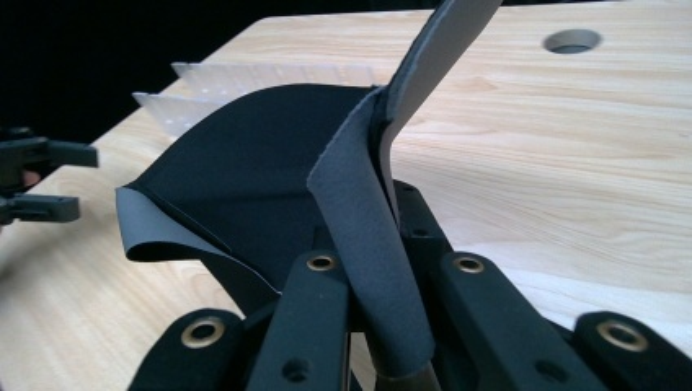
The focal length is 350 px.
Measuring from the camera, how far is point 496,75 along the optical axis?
0.345 m

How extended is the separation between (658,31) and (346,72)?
0.949 ft

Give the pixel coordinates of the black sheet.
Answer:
[245,163]

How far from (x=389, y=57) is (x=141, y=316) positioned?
377 millimetres

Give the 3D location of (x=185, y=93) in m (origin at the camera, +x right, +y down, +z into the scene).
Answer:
(-0.240, -0.157, 0.537)

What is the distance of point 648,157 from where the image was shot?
23.7 centimetres

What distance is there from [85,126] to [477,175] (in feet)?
2.528

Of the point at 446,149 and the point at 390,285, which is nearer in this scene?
the point at 390,285

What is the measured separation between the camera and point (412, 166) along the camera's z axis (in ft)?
0.959

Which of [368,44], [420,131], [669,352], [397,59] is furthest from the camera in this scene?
[368,44]

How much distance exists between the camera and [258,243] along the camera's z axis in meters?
0.169

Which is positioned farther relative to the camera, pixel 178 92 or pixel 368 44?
pixel 178 92

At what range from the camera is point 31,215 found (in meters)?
0.329

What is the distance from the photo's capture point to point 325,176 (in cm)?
6.4

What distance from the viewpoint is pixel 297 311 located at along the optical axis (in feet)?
0.200

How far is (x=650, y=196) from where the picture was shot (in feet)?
0.715

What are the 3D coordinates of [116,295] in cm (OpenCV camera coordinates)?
(-18.9, 8.4, 29.3)
